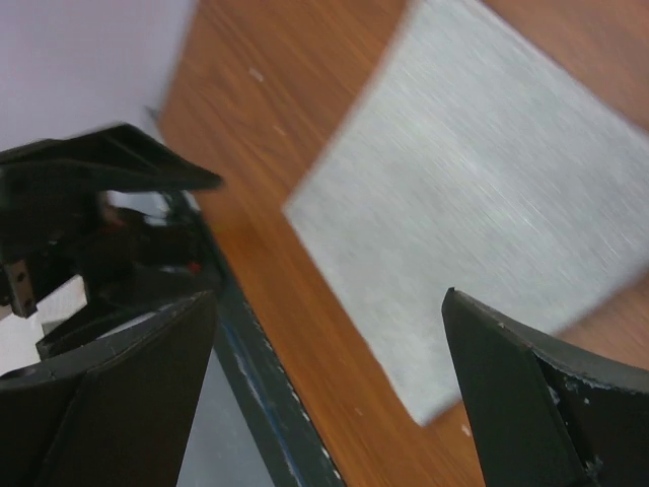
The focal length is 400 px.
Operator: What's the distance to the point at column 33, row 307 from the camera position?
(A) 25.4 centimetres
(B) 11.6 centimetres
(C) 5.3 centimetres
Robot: A
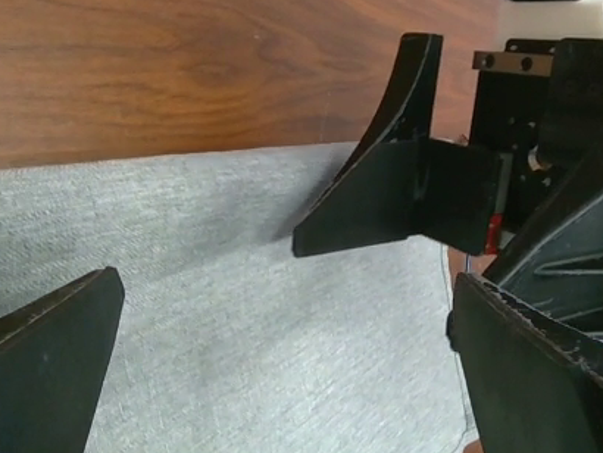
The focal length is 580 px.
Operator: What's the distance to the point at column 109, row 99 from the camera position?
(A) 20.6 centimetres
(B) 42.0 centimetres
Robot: A
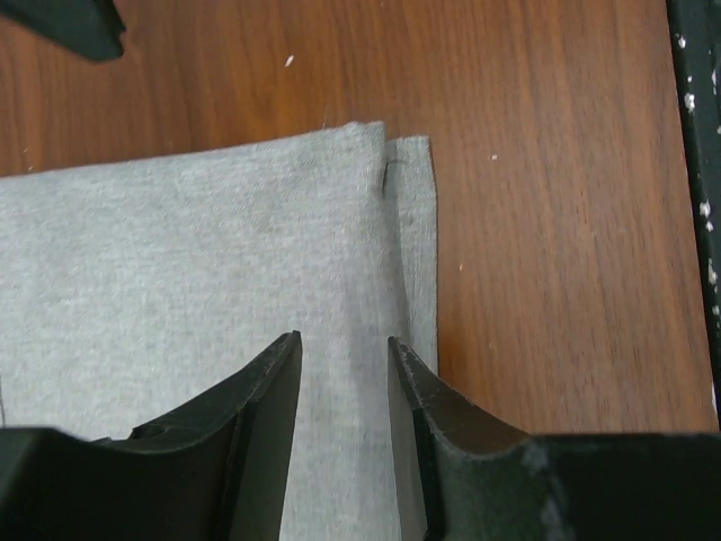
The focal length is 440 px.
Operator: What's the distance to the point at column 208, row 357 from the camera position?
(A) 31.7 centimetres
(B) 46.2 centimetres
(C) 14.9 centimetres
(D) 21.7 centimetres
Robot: D
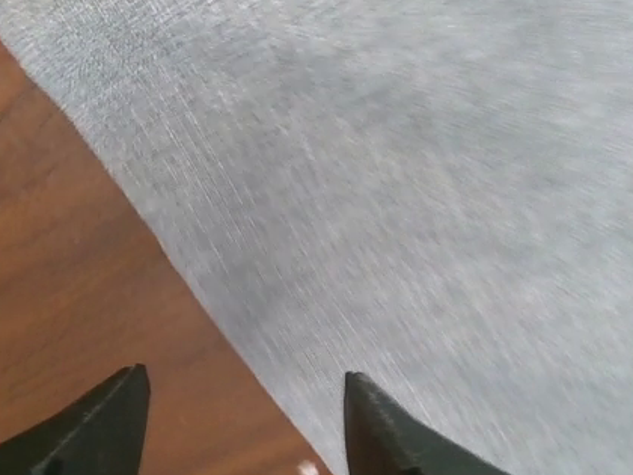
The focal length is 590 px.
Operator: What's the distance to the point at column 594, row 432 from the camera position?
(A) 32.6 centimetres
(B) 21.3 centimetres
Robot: B
